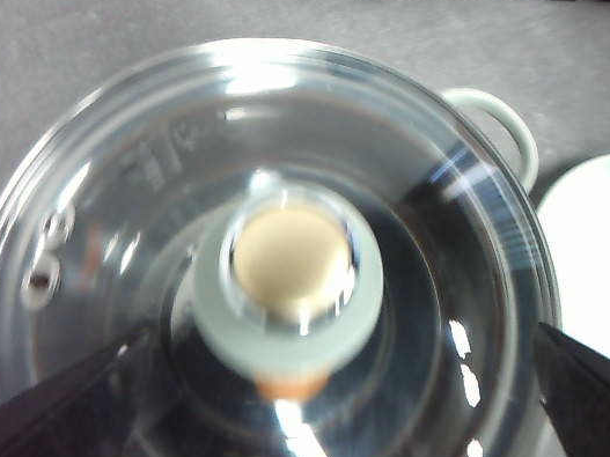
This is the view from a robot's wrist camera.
Q: How wide is the lid knob at 289,266, for grasping purposes, in centimeters?
A: ~3.9 centimetres
Q: Could you estimate how far the lid knob at 289,266 is from the camera, in centimeters?
A: ~17.1 centimetres
